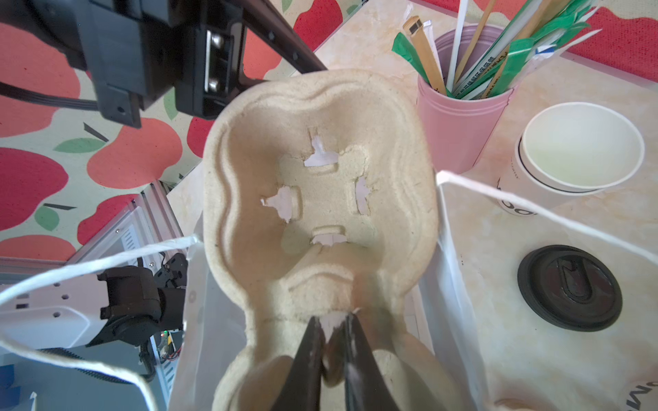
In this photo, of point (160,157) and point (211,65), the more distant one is point (160,157).
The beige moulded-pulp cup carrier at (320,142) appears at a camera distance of 0.131 m.
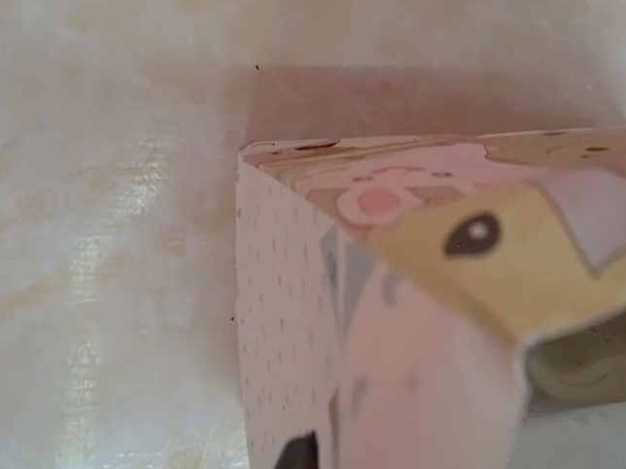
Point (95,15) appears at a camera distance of 0.286 m.
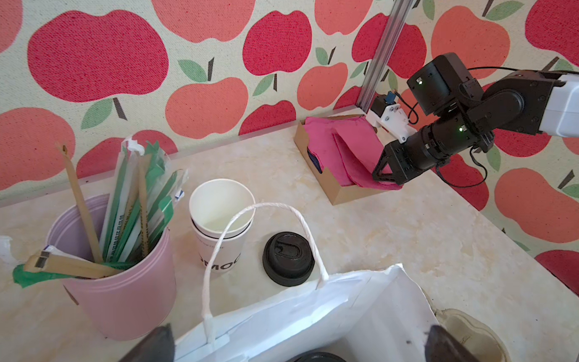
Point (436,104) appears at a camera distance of 0.398 m.
